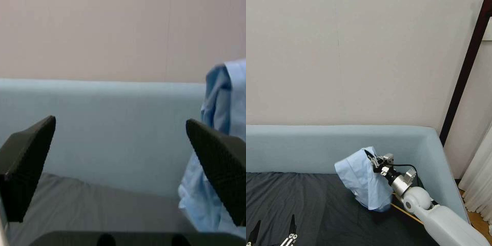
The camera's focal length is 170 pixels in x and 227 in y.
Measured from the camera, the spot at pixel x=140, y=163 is 45.0cm away.
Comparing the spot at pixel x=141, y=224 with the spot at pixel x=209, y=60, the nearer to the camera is the spot at pixel x=141, y=224.
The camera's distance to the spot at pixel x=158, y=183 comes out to 45.3cm.
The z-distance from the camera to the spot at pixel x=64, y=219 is 39.4cm.
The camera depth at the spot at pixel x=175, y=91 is 41.6cm.
